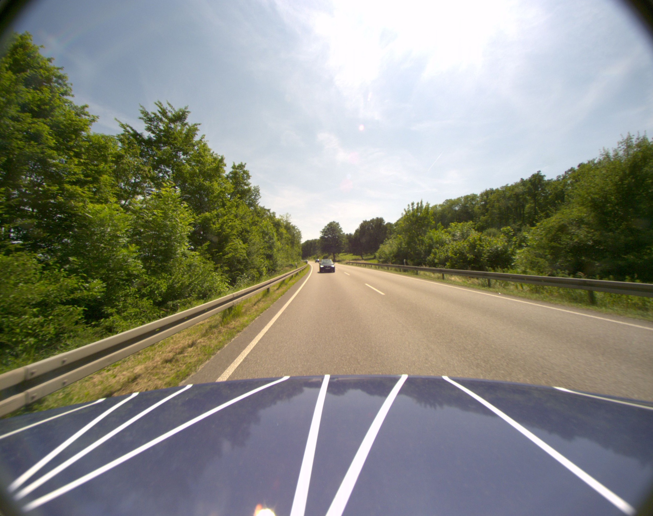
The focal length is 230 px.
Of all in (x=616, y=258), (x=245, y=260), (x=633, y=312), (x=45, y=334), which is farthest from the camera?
(x=245, y=260)

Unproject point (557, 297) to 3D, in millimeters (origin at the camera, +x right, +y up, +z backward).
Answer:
(8691, -1384, -8672)

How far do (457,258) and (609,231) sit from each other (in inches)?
346

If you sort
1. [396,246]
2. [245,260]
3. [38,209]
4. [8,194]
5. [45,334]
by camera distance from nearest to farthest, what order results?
[45,334] → [8,194] → [38,209] → [245,260] → [396,246]

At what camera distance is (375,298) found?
30.8 feet

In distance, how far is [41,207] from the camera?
17.7ft

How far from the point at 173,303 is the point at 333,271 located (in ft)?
70.4

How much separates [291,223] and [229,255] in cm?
3772

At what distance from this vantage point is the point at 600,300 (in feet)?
24.5

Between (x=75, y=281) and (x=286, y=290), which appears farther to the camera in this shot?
(x=286, y=290)

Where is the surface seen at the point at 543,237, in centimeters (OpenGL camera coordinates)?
(1182, 124, -1259)

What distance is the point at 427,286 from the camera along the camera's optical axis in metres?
12.7

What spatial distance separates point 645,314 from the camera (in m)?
6.49

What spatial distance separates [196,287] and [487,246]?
1894 cm

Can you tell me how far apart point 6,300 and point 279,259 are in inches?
879

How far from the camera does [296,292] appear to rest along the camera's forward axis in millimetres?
11476

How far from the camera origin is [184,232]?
838 cm

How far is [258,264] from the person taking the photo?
664 inches

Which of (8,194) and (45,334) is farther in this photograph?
(8,194)

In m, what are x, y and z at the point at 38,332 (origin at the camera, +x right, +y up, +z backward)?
(-5.28, -1.31, -4.18)

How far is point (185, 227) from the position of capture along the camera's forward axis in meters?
7.94

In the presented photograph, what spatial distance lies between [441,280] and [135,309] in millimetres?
14853

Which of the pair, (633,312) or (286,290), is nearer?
(633,312)
